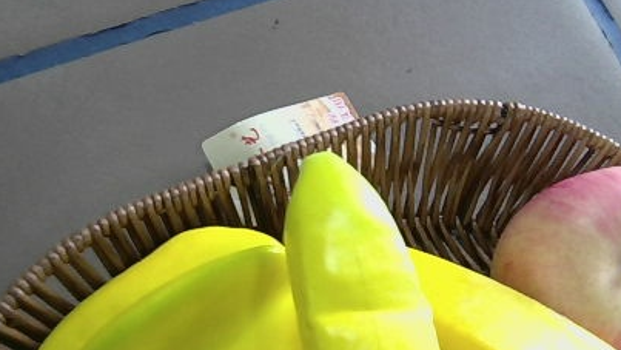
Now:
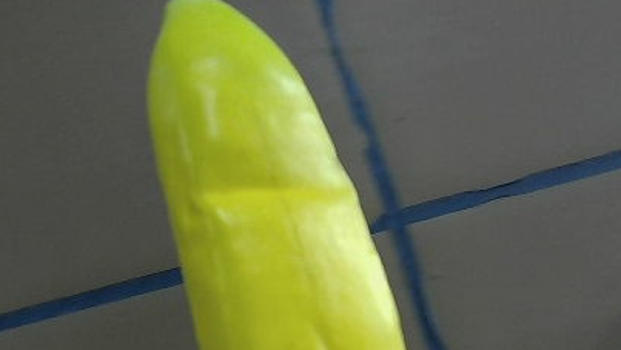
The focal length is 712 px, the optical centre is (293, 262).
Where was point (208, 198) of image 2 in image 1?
moved
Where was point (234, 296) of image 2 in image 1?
moved
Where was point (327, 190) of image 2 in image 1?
moved
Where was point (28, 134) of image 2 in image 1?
out of view
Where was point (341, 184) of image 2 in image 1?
moved
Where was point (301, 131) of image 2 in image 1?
moved
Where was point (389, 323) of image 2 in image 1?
moved
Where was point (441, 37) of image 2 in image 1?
out of view
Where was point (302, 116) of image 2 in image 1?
moved
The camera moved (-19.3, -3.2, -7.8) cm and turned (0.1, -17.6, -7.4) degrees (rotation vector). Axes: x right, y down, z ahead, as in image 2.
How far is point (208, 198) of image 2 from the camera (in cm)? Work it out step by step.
In image 1: it moved, so can't triangulate
Estimated depth: about 14.0 cm
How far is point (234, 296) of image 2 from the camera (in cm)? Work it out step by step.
In image 1: it moved, so can't triangulate
Estimated depth: about 13.6 cm
